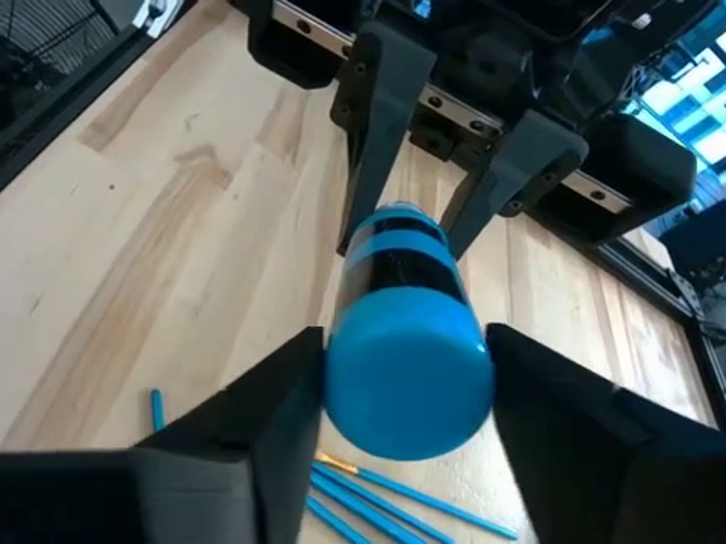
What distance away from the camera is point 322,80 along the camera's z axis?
0.723ft

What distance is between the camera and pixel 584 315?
535 mm

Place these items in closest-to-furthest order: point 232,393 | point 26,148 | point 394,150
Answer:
point 232,393 → point 394,150 → point 26,148

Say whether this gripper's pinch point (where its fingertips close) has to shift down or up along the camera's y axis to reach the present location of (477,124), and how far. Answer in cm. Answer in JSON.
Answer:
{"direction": "up", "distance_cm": 7.8}

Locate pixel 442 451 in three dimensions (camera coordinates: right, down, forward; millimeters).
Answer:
(15, 34, 95)

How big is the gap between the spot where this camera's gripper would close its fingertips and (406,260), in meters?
0.02

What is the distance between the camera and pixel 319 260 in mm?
352

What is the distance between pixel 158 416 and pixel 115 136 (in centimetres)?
17.7

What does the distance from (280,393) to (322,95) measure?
430mm

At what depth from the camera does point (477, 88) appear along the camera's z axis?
190 millimetres

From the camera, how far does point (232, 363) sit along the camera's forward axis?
27.4 centimetres

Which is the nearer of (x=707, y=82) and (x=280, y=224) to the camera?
(x=280, y=224)

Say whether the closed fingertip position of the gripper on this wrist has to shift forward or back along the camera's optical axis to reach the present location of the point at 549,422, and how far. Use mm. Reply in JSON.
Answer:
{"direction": "back", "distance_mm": 33}

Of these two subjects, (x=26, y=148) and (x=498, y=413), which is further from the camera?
(x=26, y=148)

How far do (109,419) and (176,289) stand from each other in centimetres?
7.8

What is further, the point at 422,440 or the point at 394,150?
the point at 394,150

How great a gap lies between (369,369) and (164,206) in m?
0.25

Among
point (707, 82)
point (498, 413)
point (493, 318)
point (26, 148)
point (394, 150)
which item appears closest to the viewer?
point (498, 413)

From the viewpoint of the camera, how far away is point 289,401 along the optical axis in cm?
7.5

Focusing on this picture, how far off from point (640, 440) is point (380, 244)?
0.261ft

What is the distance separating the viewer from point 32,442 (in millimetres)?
206

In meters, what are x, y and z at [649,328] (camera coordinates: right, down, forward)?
(0.362, 0.072, 0.616)

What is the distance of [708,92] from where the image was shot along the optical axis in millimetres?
3674

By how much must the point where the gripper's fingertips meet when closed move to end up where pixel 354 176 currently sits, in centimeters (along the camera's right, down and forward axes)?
(-1.5, -5.2, 6.8)

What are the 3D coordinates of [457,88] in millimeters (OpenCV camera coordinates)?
(37, -73, 194)

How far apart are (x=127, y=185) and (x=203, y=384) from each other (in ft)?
0.42

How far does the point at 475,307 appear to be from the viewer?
0.43 metres
